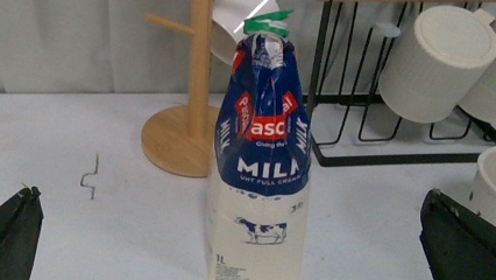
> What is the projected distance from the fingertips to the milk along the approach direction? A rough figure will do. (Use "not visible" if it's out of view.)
6 in
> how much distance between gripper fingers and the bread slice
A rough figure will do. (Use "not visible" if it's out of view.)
not visible
